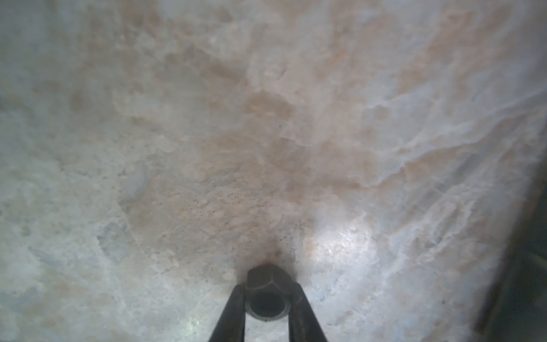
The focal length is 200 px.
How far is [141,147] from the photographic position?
75mm

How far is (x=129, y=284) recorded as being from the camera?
0.094 m

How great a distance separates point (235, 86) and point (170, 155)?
35 millimetres

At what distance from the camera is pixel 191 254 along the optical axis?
89 millimetres

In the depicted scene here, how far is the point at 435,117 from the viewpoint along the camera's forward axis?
7.4 cm

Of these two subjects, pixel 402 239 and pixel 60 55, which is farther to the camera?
pixel 402 239

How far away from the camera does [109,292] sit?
95 mm

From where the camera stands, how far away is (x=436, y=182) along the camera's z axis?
8.1 cm

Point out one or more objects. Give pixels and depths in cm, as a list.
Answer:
- black hex nut (264, 276): 8.6 cm

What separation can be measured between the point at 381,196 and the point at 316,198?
0.087ft

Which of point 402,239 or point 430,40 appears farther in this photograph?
point 402,239

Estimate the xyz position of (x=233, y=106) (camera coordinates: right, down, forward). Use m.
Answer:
(-0.015, -0.022, 0.071)

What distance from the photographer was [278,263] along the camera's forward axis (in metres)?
0.091

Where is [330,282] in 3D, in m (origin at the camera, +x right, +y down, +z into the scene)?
(0.028, 0.051, 0.094)

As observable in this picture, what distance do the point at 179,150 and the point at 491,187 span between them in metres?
0.125

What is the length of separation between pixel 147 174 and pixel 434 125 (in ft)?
0.366

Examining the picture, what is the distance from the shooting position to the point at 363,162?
0.078 meters
